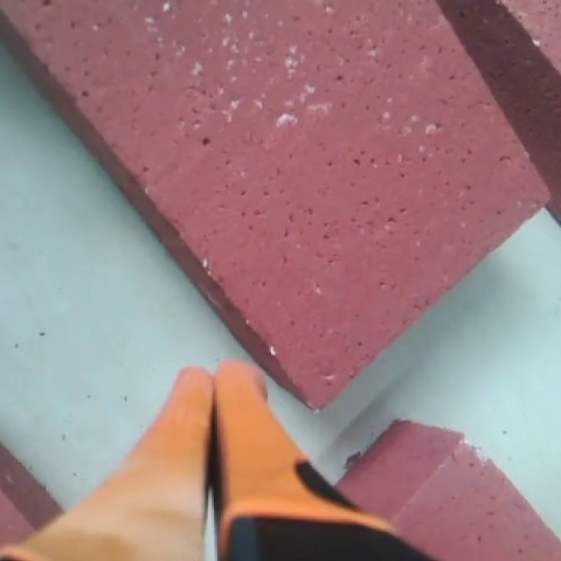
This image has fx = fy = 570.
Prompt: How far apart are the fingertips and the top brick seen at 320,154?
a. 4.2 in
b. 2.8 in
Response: a

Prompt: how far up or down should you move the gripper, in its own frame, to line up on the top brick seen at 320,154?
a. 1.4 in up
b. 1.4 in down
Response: a

